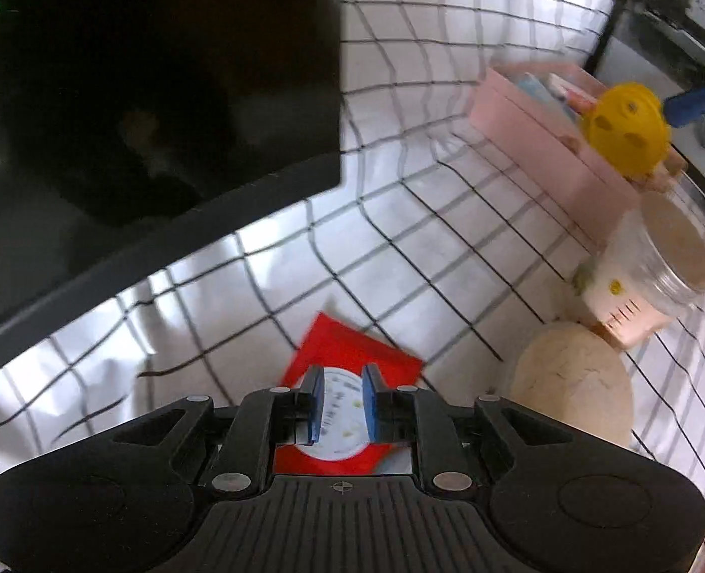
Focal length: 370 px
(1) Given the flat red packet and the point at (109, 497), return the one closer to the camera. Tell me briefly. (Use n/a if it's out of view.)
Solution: The point at (109, 497).
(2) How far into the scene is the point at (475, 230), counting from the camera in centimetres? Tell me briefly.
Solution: The depth is 26.1 cm.
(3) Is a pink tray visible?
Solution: yes
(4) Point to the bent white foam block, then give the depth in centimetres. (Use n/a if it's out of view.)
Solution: n/a
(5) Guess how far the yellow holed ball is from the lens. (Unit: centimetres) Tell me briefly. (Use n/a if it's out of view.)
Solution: About 26.8 cm.
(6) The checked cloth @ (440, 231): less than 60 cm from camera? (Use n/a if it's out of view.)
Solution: yes
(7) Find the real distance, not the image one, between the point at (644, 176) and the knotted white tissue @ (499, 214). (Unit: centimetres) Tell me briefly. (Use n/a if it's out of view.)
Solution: n/a
